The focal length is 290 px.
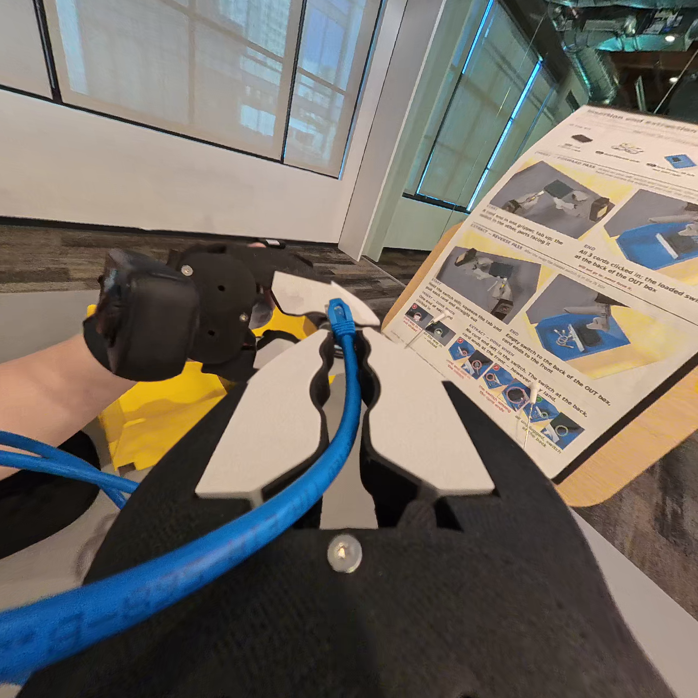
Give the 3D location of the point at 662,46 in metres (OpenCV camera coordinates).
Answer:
(2.961, -2.862, 2.769)

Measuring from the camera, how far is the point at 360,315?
225 mm

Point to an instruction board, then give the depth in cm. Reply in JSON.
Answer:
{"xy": [566, 302], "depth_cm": 33.6}

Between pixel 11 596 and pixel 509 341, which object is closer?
pixel 11 596

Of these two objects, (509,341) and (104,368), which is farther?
(509,341)

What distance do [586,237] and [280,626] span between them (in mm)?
440

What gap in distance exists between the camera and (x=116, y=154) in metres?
2.047

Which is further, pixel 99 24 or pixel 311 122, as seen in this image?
pixel 311 122

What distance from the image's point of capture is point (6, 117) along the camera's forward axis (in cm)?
168.5

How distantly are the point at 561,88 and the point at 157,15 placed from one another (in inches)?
223.67

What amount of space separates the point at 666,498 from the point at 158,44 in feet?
13.939

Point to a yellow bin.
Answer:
[169,408]

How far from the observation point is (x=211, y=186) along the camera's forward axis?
8.219ft

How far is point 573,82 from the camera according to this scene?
4.622m

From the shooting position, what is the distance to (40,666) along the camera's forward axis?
1.56 inches

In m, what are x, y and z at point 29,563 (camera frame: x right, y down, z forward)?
(-0.277, 0.186, 0.254)

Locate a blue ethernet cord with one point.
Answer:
(340, 434)

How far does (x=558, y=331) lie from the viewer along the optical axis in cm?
33.7

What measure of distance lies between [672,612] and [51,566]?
73.5 cm

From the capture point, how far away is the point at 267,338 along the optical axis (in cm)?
21.1
